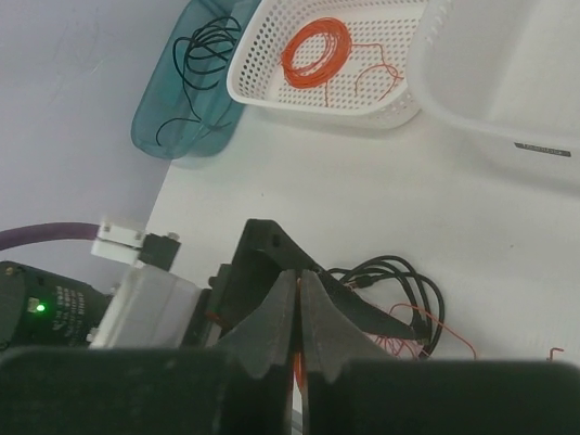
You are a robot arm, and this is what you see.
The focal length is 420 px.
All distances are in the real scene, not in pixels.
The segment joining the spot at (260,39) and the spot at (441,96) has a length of 41.8 centimetres.
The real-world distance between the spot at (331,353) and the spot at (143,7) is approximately 95.3 centimetres.
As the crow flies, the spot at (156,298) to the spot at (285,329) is 9.5 centimetres.
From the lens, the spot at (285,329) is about 9.0 centimetres away.
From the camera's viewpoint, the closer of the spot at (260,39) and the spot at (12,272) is the spot at (12,272).
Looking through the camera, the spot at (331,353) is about 7.5 centimetres away.
